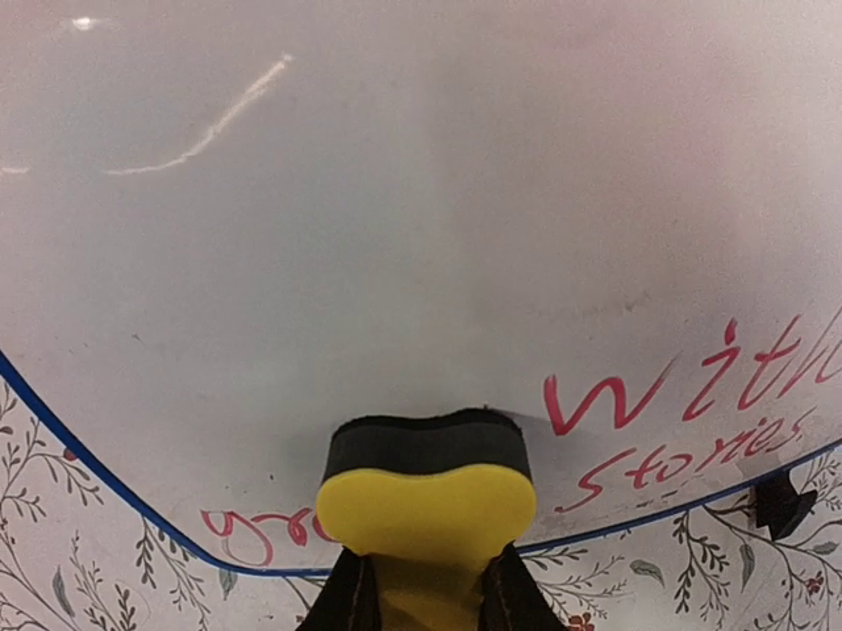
### For someone facing the lens head-on, which arm, left or right, could reach the blue strip seen at column 100, row 473 without crossing their body?
right

### If you faced the camera, which of your ears, left or right, would be farther from the whiteboard seen at column 291, row 220?
left

### If the hand sits mid-frame, which side of it, right or left, has more room to spare because of the whiteboard seen at column 291, row 220?
right

